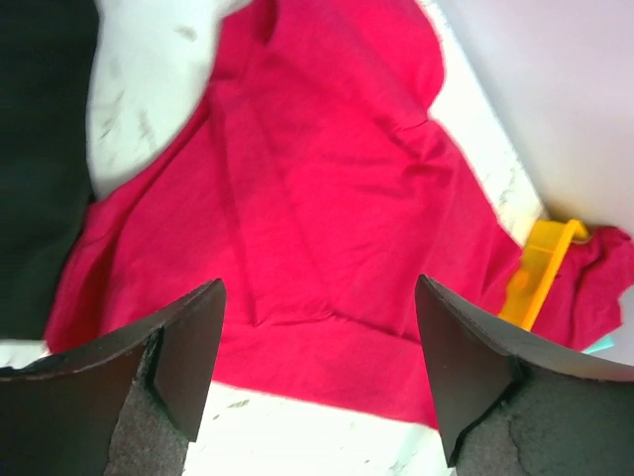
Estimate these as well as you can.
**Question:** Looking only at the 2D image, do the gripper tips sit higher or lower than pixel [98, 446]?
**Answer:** Higher.

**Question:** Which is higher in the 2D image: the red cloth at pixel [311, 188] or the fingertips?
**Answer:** The red cloth at pixel [311, 188].

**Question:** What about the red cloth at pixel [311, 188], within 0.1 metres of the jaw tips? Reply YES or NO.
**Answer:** NO.

